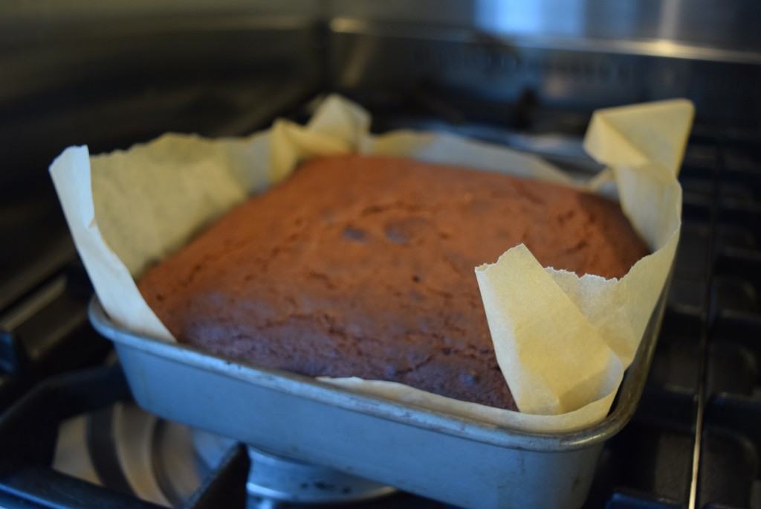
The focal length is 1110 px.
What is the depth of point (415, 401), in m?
0.411
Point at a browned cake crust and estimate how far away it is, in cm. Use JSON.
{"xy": [379, 269], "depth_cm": 47.9}
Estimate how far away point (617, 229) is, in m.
0.500
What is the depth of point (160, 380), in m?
0.452
